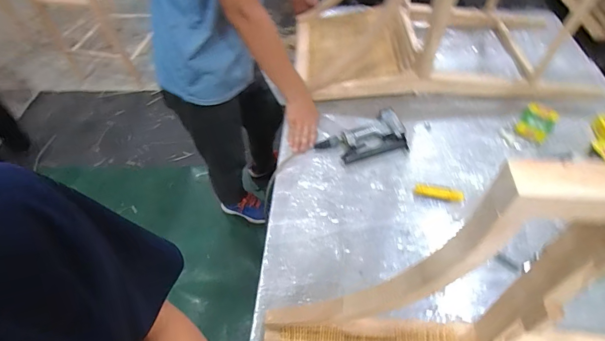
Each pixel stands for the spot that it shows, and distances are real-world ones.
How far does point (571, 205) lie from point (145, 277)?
0.389m

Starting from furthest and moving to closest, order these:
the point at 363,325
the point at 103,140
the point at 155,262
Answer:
1. the point at 103,140
2. the point at 363,325
3. the point at 155,262

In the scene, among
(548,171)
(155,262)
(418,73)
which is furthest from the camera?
(418,73)

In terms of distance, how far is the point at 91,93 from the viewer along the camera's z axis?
7.901ft

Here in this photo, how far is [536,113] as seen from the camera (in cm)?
98.9

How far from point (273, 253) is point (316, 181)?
22.2cm

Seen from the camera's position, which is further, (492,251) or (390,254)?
(390,254)

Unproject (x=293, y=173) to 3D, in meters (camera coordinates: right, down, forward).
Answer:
(-0.024, 0.008, 0.927)

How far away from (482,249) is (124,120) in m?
2.246

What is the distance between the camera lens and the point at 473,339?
0.560 meters

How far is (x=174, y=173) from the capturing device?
1914mm

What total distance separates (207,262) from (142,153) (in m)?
0.802

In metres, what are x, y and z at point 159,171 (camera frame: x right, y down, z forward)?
(-0.800, 0.004, 1.947)

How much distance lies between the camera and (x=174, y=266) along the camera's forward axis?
375mm

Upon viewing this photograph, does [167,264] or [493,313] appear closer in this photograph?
[167,264]

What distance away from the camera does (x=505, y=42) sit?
128.0 cm

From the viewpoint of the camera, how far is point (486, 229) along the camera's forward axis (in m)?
0.354

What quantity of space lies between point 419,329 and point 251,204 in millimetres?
1155

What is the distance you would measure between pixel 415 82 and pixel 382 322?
0.701 metres

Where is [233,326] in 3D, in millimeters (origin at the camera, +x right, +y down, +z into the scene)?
(-282, 641, 1435)

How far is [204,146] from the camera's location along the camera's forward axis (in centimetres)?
126.9

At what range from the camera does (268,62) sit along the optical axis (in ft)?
3.012

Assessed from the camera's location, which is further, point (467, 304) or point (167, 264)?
point (467, 304)
